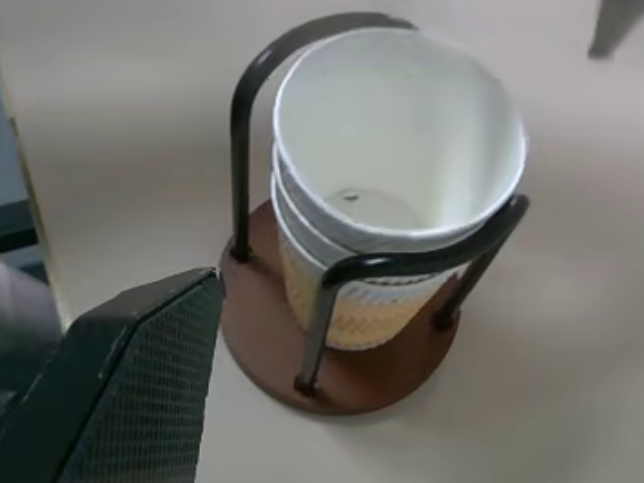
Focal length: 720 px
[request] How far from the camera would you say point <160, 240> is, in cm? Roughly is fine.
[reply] About 32 centimetres.
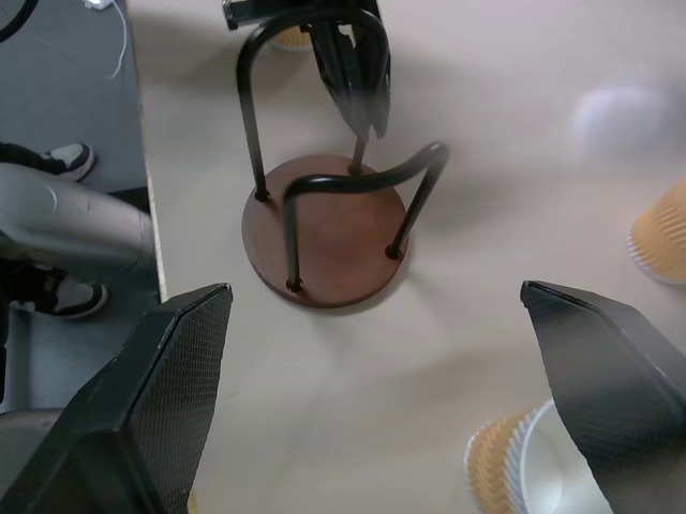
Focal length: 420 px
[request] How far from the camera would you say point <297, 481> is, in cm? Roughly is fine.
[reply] About 22 centimetres.
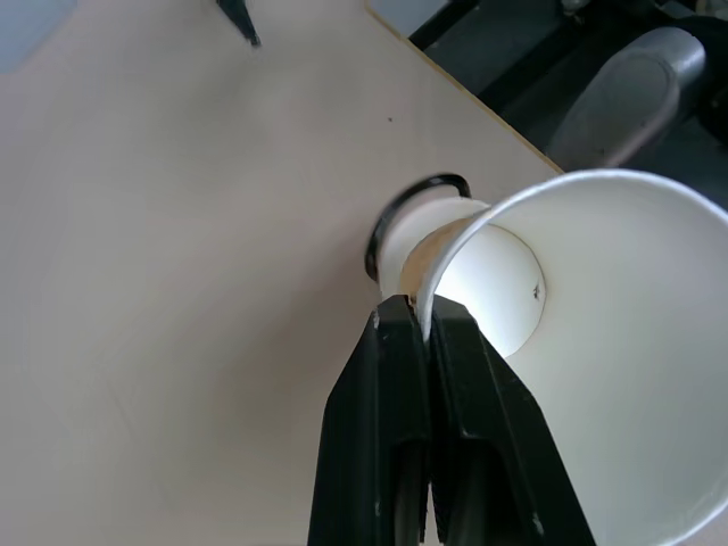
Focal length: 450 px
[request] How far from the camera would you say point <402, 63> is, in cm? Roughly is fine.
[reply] About 36 centimetres.
